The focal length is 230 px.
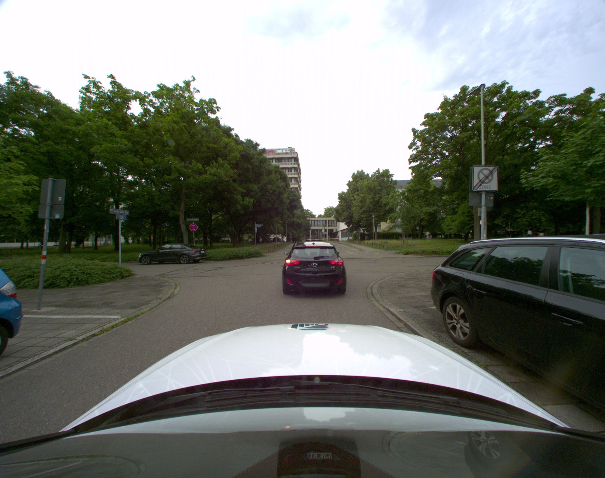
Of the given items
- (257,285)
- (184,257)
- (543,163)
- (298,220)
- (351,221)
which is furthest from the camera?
(298,220)

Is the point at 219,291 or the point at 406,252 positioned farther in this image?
the point at 406,252

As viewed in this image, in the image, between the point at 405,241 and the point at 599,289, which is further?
the point at 405,241

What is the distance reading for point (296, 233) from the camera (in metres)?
51.1

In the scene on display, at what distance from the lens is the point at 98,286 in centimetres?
805

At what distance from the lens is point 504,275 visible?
9.56 feet

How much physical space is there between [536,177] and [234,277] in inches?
544

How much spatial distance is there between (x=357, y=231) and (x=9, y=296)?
46563 millimetres

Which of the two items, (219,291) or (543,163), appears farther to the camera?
(543,163)

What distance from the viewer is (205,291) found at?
23.2 feet

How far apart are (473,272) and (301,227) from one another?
50466 millimetres

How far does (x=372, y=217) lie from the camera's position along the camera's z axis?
36429 millimetres

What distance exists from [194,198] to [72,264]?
11.8 m

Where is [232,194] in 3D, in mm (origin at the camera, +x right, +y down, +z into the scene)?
(-6946, -3985, 21282)

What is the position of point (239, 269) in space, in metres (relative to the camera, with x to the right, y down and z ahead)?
(-3.61, 1.67, 12.13)

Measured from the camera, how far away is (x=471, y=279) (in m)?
2.86

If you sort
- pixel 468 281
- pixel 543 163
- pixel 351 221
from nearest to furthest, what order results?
pixel 468 281
pixel 543 163
pixel 351 221

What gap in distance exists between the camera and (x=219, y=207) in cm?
2331

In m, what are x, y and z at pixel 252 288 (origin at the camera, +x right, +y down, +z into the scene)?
(-1.72, 1.61, 7.23)

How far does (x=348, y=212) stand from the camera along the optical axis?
42.3m

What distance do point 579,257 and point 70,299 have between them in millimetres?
10048

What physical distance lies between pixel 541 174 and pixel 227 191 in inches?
830

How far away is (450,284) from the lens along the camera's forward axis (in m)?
3.18
